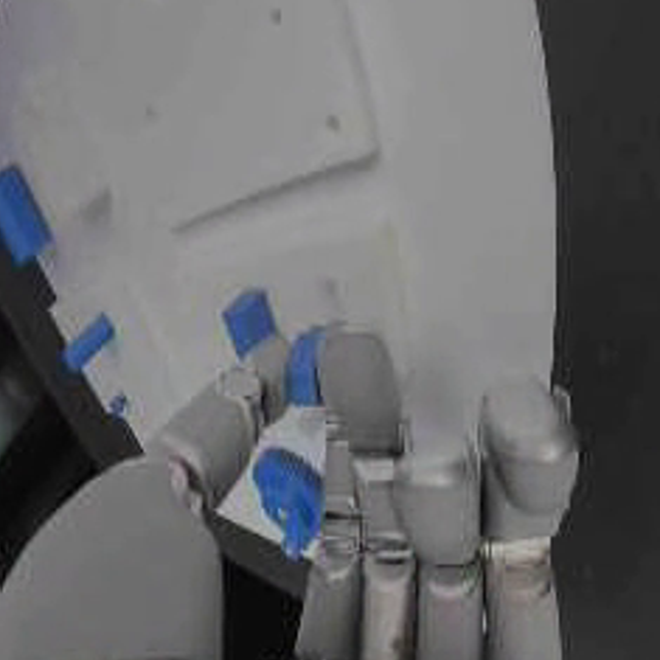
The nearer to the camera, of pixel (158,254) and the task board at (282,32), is the task board at (282,32).
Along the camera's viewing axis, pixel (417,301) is 13.5 centimeters out.
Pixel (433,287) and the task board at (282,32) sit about 8.2 centimeters from each other.
